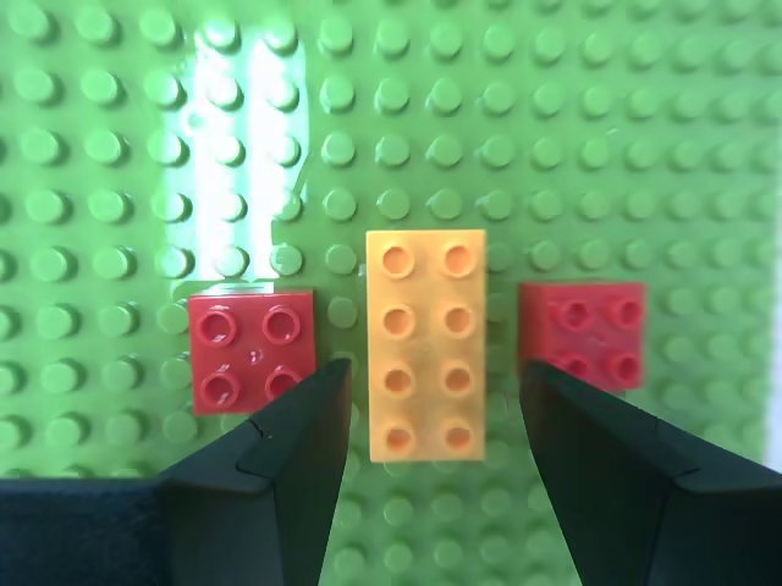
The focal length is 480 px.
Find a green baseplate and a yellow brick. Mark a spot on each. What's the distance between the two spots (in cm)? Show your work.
Green baseplate: pixel (612, 122), depth ≈ 15.0 cm
Yellow brick: pixel (427, 344), depth ≈ 12.7 cm
Offset in the image plane ≈ 8.9 cm
Depth offset = 15.0 - 12.7 = 2.3 cm
Straight-line distance = √(offset in the image plane² + depth offset²) = √(8.9² + 2.3²) = 9.2 cm
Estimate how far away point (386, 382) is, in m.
0.13
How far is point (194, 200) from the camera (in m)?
0.14
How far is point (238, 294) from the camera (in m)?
0.12
